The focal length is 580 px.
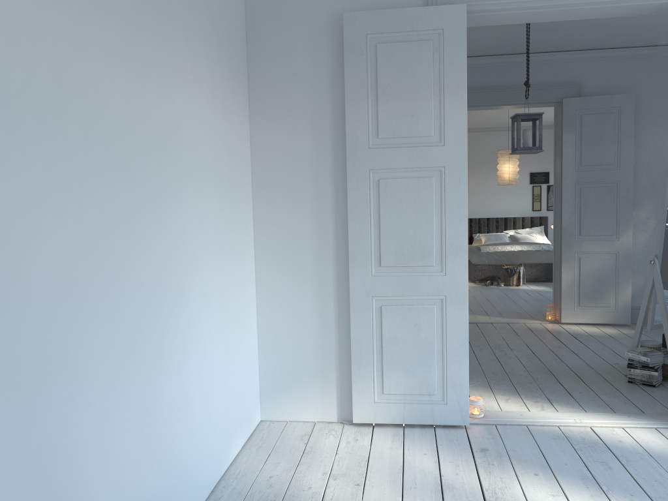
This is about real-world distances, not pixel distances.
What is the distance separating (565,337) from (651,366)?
158cm

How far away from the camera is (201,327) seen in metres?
2.55

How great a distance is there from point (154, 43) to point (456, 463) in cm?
232

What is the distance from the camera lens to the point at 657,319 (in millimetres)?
4135

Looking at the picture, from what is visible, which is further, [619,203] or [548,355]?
[619,203]

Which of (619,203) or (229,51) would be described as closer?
(229,51)

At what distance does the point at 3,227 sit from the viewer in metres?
1.31

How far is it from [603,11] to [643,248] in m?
3.56

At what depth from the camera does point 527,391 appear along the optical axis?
3.93m

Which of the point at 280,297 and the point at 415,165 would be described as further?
the point at 280,297

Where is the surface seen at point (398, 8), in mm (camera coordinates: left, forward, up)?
(-353, 3143, 1371)

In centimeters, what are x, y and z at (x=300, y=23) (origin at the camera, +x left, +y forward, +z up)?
(19, 329, 135)

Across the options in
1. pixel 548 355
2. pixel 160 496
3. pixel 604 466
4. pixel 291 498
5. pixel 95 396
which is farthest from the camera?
pixel 548 355

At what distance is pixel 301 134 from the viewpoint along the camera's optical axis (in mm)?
3344

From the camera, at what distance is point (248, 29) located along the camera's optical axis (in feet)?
10.9

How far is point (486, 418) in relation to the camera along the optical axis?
3422 mm

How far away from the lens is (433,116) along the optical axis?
3.18 meters

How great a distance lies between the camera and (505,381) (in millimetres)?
4169

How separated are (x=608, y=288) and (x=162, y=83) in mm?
5237

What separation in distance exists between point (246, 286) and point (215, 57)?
1223 mm

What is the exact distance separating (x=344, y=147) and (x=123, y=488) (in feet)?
7.06

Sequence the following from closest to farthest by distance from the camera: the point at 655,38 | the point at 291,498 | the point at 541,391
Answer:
the point at 291,498 < the point at 541,391 < the point at 655,38

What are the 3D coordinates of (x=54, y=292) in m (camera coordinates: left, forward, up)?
(0.72, 1.49, -0.08)
